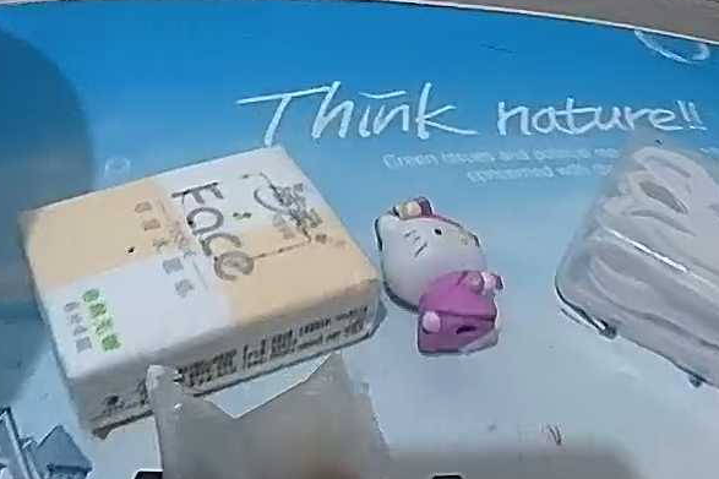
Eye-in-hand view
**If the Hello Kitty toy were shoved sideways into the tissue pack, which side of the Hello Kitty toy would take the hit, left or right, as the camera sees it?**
left

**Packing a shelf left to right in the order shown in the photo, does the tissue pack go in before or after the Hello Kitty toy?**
before

